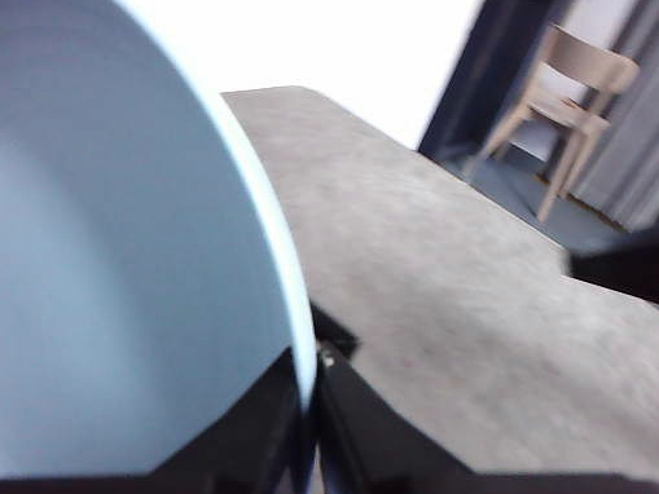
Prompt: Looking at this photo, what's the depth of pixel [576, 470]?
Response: 54.7 centimetres

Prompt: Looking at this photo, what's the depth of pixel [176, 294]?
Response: 16.4 centimetres

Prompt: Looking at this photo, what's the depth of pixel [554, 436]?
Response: 57.2 centimetres

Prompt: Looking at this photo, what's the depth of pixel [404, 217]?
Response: 81.3 centimetres

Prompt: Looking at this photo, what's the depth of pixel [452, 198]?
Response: 91.7 centimetres

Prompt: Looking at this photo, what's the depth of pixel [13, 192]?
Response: 17.9 centimetres

